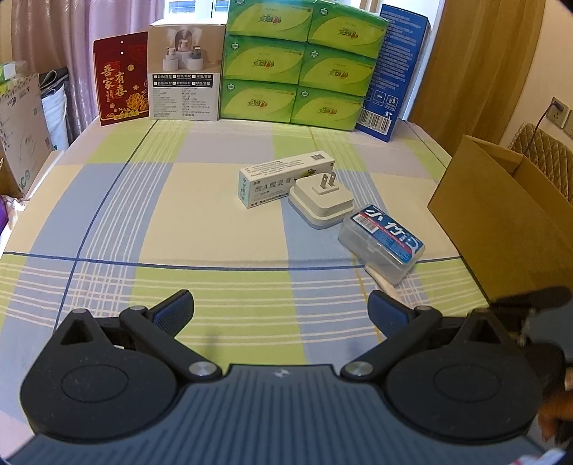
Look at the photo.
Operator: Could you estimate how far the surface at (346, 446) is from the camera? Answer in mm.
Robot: ~36 mm
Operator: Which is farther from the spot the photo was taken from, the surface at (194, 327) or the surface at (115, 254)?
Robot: the surface at (115, 254)
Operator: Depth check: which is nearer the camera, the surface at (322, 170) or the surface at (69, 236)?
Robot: the surface at (69, 236)
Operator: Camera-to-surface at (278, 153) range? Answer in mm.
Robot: ~393 mm
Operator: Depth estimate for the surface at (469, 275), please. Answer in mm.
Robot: ~279 mm
